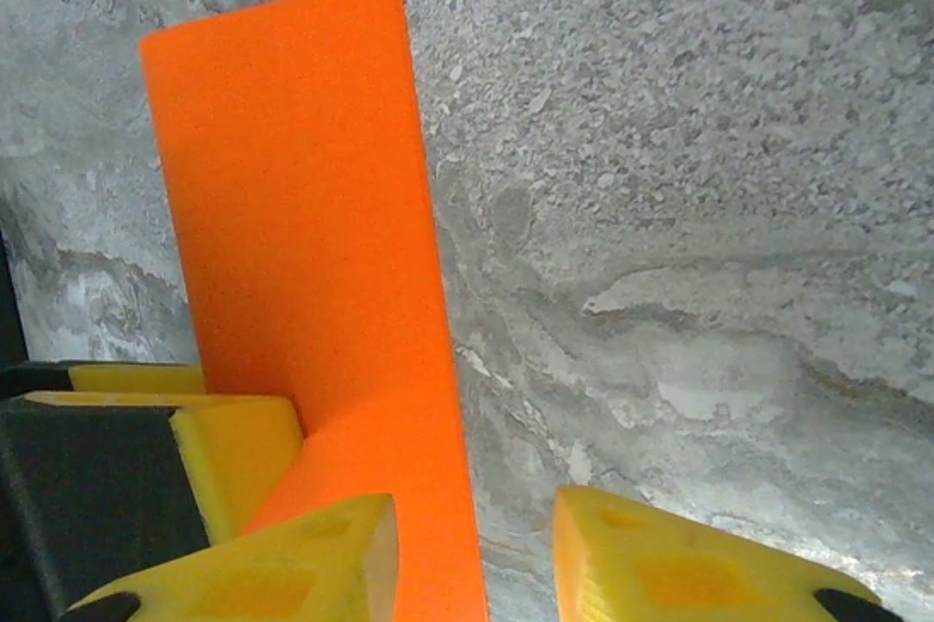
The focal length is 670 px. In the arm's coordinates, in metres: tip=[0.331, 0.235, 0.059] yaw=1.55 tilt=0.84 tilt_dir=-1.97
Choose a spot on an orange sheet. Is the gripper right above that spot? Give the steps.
Orange sheet: pixel (283, 103)
Where the gripper would land: (640, 433)
Offset right in the image ≈ -0.106 m
Offset up in the image ≈ 0.066 m
Image right, in the arm's axes = (cos(yaw), sin(yaw)) = (cos(1.55), sin(1.55)) = (0.021, 1.000)
Image up, in the arm's axes = (-sin(yaw), cos(yaw)) = (-1.000, 0.021)
Move = offset right * image right + offset up * image up = -0.106 * (0.021, 1.000) + 0.066 * (-1.000, 0.021) = (-0.068, -0.105) m
Goal = tip + move = (0.331, 0.235) + (-0.068, -0.105) = (0.263, 0.130) m
Length of the move = sqrt((-0.068)^2 + (-0.105)^2) = 0.125 m
Lined up (within 0.02 m)? 0.125 >= 0.02, so no
